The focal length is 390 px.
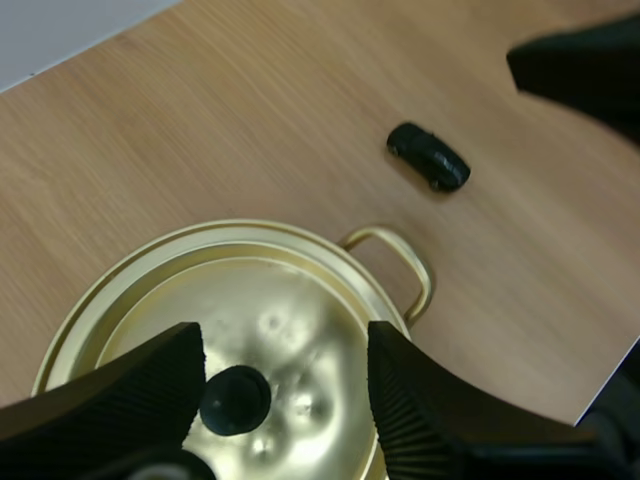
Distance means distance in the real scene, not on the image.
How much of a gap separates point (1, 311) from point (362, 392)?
231 mm

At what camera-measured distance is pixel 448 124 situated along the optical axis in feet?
1.058

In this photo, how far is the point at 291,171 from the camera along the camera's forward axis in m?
0.295

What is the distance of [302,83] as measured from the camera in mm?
322

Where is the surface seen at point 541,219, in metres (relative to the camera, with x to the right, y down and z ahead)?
(0.167, -0.015, 0.302)

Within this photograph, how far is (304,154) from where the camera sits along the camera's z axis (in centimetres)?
30.0

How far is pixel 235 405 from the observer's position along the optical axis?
14.9 centimetres

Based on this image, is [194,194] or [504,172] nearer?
[194,194]

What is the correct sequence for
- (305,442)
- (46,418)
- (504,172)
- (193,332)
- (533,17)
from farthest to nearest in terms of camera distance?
(533,17)
(504,172)
(305,442)
(193,332)
(46,418)

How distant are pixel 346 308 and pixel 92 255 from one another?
0.180 m

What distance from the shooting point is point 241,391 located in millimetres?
152

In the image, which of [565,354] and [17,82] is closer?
[565,354]

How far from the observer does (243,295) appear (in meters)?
0.195

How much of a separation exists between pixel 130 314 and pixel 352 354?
0.361 feet

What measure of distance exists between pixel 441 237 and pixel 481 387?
10.6 cm

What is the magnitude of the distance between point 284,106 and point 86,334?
216mm

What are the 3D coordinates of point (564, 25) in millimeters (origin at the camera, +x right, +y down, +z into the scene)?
(231, -208, 374)

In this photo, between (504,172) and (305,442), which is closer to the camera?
(305,442)

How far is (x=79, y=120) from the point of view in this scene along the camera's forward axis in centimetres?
29.1

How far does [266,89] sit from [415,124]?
0.124m

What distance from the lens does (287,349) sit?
0.604 feet

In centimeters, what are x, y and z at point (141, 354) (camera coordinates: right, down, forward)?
(-4.4, 2.7, 9.1)

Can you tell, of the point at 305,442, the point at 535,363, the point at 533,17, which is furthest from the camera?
the point at 533,17
